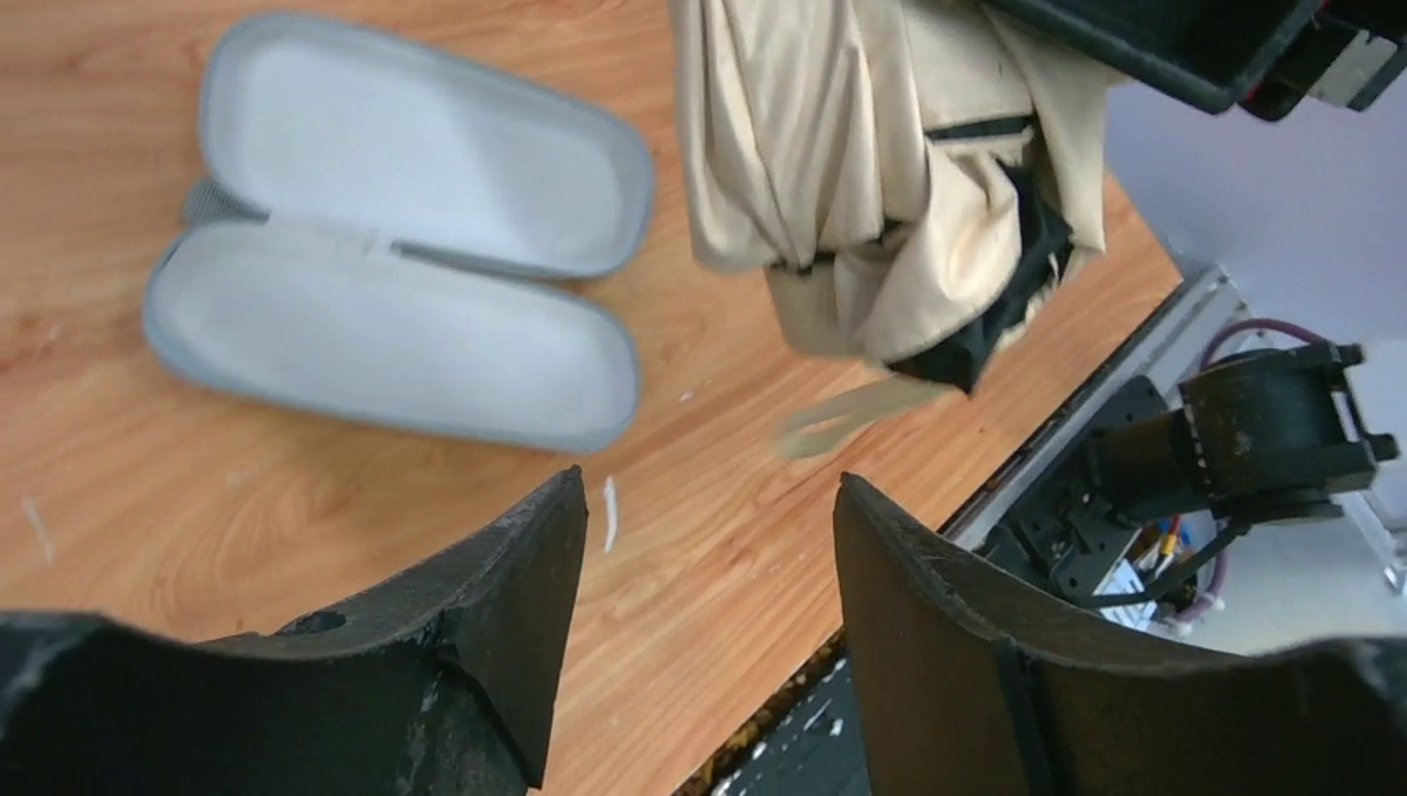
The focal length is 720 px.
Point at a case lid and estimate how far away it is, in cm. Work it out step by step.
Pixel: (369, 131)
Opposite edges: (403, 243), (449, 56)
Size in the image = sqrt((449 - 403)^2 + (243 - 56)^2) = 193 px
Actual size: about 8.3 cm
Distance from the camera = focal length * actual size / size in the image = 720 * 8.3 / 193 = 31.0 cm
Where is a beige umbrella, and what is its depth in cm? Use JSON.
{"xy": [891, 120], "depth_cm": 11.4}
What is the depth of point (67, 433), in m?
0.242
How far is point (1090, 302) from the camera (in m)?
0.539
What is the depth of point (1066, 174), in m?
0.127
